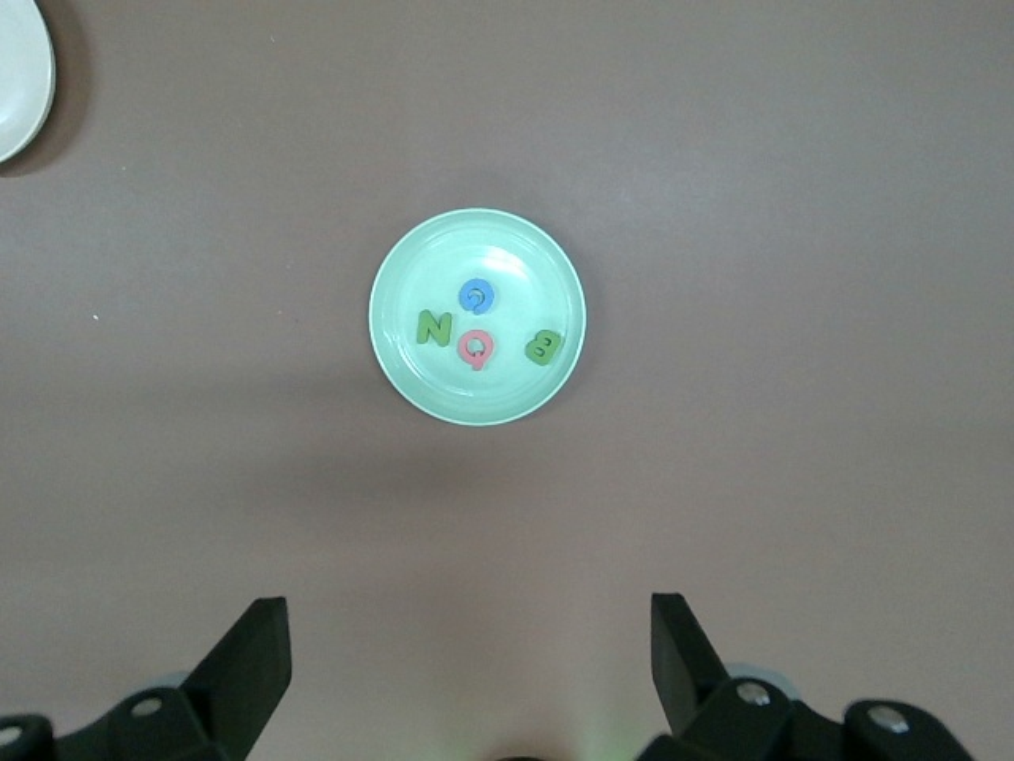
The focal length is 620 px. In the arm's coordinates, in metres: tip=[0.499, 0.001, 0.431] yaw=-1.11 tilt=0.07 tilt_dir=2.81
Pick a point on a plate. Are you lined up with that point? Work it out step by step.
Plate: at (477, 300)
Going straight down, the gripper lands at: (515, 372)
Gap right in the picture ≈ -0.035 m
Gap up in the picture ≈ 0.070 m
Picture right, in the arm's axes = (cos(yaw), sin(yaw)) = (cos(-1.11), sin(-1.11)) = (0.445, -0.896)
Picture up, in the arm's axes = (-sin(yaw), cos(yaw)) = (0.896, 0.445)
Move = gap right · picture right + gap up · picture up = -0.035 · (0.445, -0.896) + 0.070 · (0.896, 0.445) = (0.047, 0.063) m
Target = tip + move = (0.499, 0.001) + (0.047, 0.063) = (0.546, 0.064) m
Distance to move = √(0.047² + 0.063²) = 0.079 m
Lined up (within 0.02 m)? 0.079 ≥ 0.02, so no
